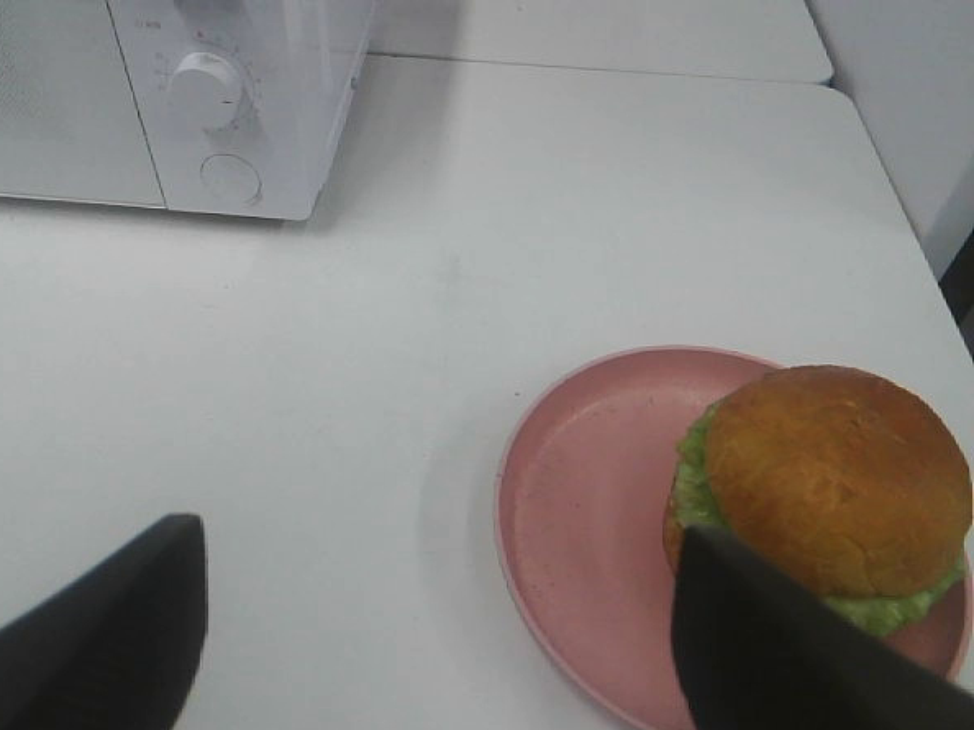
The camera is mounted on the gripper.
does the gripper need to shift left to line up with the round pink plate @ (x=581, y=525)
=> Nope
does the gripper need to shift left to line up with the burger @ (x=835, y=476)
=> Nope
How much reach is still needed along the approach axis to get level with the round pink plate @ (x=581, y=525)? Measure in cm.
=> Around 23.7 centimeters
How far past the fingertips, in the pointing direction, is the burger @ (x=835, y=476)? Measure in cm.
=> Around 16.3 centimeters
